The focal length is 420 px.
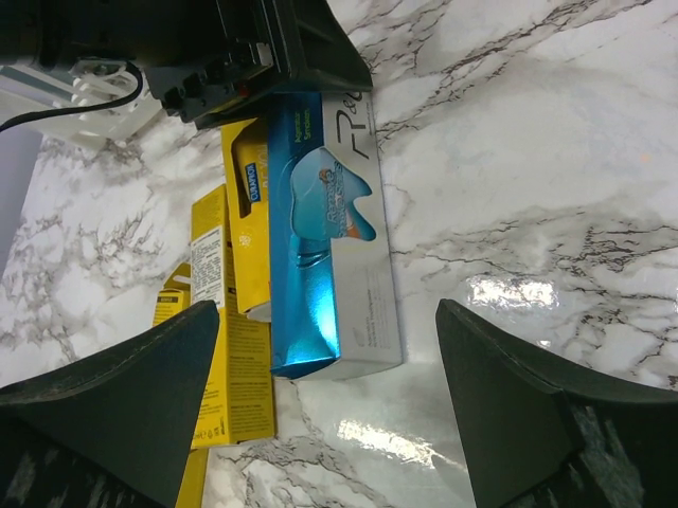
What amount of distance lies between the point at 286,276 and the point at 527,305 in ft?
0.35

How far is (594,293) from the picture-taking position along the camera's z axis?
0.532 ft

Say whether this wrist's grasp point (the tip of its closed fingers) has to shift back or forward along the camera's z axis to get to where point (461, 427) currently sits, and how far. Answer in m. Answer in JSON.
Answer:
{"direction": "back", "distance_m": 0.026}

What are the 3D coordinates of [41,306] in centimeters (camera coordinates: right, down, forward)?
(-36.8, 6.2, 50.5)

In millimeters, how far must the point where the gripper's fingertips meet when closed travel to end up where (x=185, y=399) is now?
53

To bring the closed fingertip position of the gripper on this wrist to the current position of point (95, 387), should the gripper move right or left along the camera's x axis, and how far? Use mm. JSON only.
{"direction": "left", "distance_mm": 40}

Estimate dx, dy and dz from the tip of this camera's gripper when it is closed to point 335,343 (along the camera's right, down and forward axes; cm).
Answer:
(0.3, 1.7, 2.5)

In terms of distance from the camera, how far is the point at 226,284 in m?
0.24

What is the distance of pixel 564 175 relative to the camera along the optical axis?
0.586 feet

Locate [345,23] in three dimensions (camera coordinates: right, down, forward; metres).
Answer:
(0.003, -0.161, 0.286)

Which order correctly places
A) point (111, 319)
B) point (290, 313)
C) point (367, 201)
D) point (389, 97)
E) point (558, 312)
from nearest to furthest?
point (558, 312), point (290, 313), point (367, 201), point (389, 97), point (111, 319)

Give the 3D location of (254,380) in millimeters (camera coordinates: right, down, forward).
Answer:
(-50, 71, 238)

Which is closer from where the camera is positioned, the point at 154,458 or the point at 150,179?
the point at 154,458

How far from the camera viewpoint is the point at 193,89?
192 mm

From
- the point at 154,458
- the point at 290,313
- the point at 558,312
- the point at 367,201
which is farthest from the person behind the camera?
the point at 367,201

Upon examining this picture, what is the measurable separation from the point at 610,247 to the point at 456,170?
7.9 cm

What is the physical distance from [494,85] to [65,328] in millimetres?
480

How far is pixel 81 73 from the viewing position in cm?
16.0

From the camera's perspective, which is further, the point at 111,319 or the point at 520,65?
the point at 111,319

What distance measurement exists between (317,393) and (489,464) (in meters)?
0.14

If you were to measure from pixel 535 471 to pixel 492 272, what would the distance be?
0.400ft

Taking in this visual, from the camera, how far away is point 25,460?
0.201ft

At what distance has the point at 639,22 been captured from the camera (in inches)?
6.87

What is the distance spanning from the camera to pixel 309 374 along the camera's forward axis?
0.18 metres

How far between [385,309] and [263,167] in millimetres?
112

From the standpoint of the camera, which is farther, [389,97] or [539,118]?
[389,97]

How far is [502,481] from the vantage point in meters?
0.09
